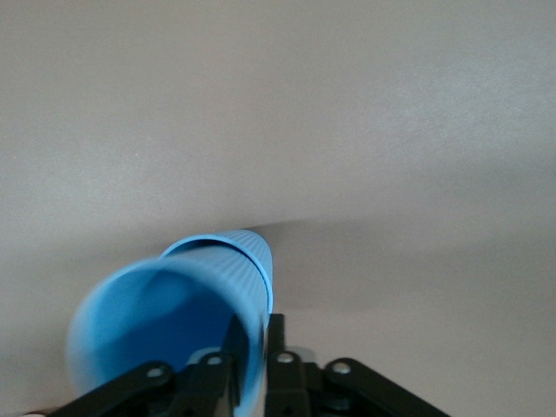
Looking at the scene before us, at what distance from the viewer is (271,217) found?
31.2cm

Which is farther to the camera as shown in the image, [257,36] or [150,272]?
[257,36]

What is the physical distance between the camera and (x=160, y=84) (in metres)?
0.309

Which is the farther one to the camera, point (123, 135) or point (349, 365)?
point (123, 135)

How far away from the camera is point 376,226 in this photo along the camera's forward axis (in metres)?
0.300

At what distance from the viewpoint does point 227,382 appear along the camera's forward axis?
0.352 feet

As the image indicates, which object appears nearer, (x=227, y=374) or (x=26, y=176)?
(x=227, y=374)

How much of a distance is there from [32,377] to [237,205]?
30.2cm

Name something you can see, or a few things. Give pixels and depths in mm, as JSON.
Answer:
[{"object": "held cup", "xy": [165, 330], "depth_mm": 185}]

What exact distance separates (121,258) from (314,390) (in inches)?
11.21

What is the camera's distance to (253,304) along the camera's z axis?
14.8cm

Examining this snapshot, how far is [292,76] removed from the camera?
29.4 cm

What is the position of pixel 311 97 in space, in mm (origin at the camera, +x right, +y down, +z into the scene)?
(27, -98, 294)

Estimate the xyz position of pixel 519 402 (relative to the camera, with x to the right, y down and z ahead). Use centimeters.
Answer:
(21.8, 17.6, 30.4)

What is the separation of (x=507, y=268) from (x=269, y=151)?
0.233 metres

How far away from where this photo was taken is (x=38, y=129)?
329mm

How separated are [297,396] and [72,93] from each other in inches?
13.69

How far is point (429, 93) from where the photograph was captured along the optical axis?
281 millimetres
